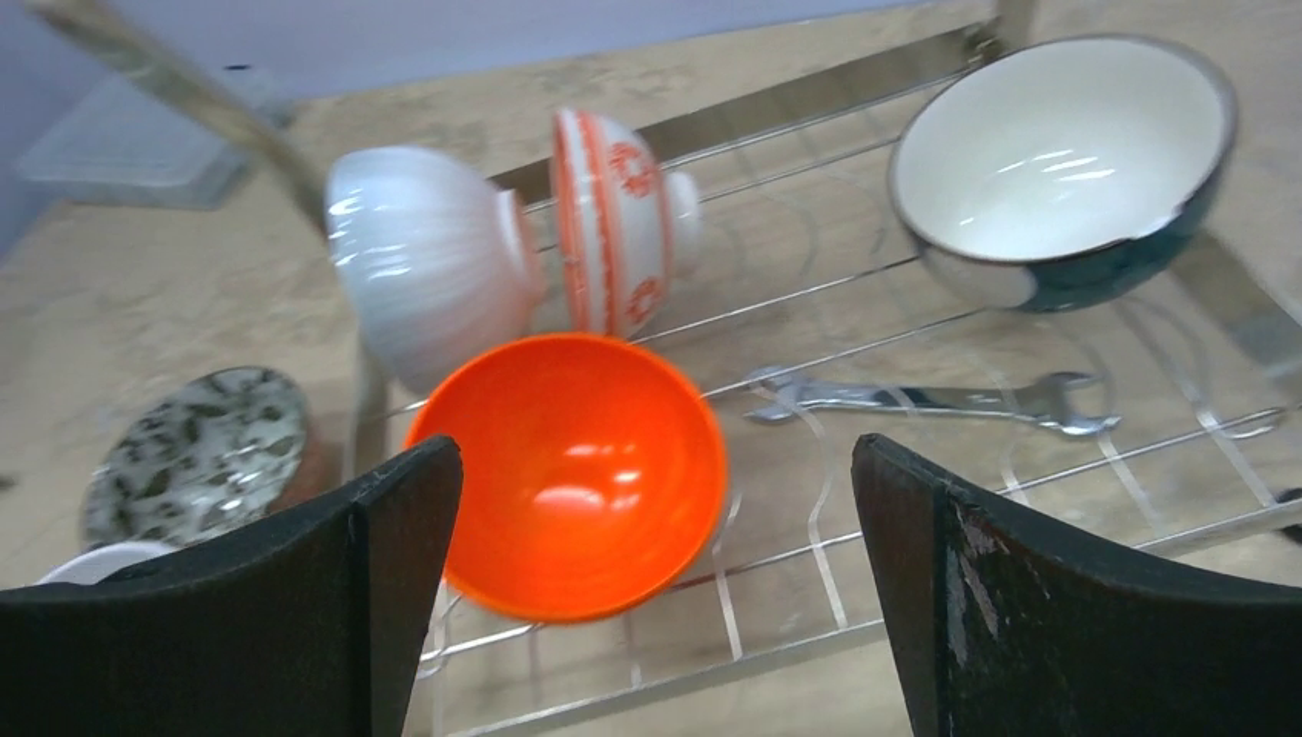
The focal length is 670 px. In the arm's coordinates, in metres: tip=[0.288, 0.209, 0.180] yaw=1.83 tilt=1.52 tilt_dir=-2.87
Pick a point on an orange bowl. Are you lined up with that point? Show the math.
Orange bowl: at (581, 426)
Going straight down, the gripper lands at: (754, 642)
Offset right in the picture ~ -0.056 m
Offset up in the picture ~ 0.070 m
Picture right, in the arm's axes = (cos(yaw), sin(yaw)) = (cos(1.83), sin(1.83)) = (-0.256, 0.967)
Picture up, in the arm's axes = (-sin(yaw), cos(yaw)) = (-0.967, -0.256)
Move = offset right * picture right + offset up * picture up = -0.056 * (-0.256, 0.967) + 0.070 * (-0.967, -0.256) = (-0.053, -0.072) m
Goal = tip + move = (0.288, 0.209) + (-0.053, -0.072) = (0.235, 0.137) m
Length of the move = sqrt((-0.053)**2 + (-0.072)**2) = 0.089 m
Lined up (within 0.02 m)? 0.089 >= 0.02, so no
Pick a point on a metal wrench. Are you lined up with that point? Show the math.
Metal wrench: at (1041, 407)
Going straight down, the gripper lands at: (754, 642)
Offset right in the picture ~ 0.143 m
Offset up in the picture ~ 0.098 m
Picture right, in the arm's axes = (cos(yaw), sin(yaw)) = (cos(1.83), sin(1.83)) = (-0.256, 0.967)
Picture up, in the arm's axes = (-sin(yaw), cos(yaw)) = (-0.967, -0.256)
Move = offset right * picture right + offset up * picture up = 0.143 * (-0.256, 0.967) + 0.098 * (-0.967, -0.256) = (-0.131, 0.113) m
Goal = tip + move = (0.288, 0.209) + (-0.131, 0.113) = (0.157, 0.322) m
Length of the move = sqrt((-0.131)**2 + 0.113**2) = 0.173 m
Lined up (within 0.02 m)? 0.173 >= 0.02, so no
